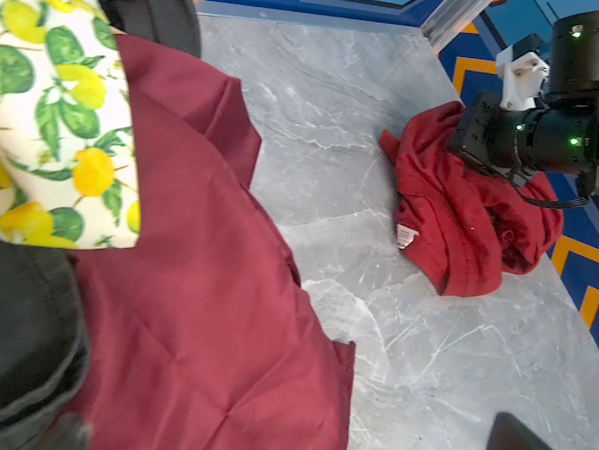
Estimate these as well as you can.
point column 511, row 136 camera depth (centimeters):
40.4
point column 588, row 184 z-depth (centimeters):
36.1
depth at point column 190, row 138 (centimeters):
24.9
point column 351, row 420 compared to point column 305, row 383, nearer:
point column 305, row 383
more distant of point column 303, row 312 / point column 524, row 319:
point column 524, row 319
